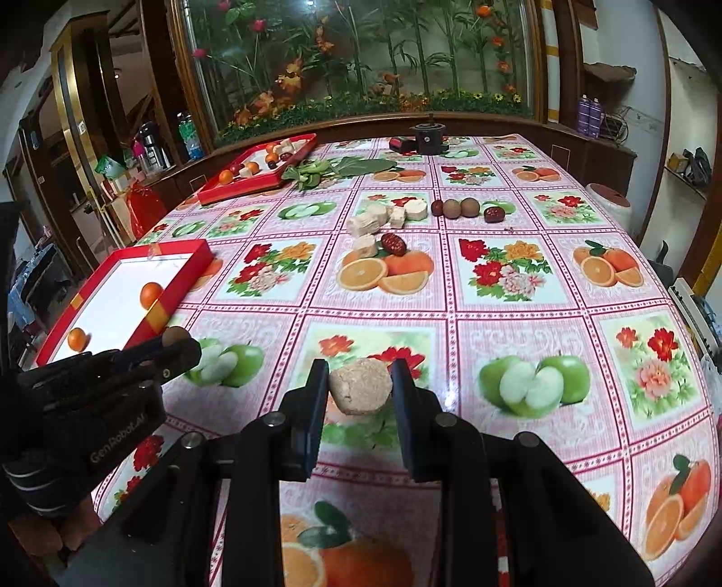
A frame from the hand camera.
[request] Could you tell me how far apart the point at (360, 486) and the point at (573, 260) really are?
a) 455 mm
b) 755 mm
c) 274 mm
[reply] c) 274 mm
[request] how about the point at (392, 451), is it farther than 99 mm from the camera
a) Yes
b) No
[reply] a) Yes
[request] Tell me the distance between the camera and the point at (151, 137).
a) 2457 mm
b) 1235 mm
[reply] b) 1235 mm
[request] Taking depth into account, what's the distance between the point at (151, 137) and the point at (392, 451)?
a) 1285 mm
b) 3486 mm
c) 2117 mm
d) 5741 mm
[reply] c) 2117 mm
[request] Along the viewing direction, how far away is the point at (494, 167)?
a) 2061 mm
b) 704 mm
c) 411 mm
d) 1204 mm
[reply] c) 411 mm
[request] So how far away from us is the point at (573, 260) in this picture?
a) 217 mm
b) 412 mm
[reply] a) 217 mm
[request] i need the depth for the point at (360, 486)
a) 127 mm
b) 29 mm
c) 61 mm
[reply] a) 127 mm
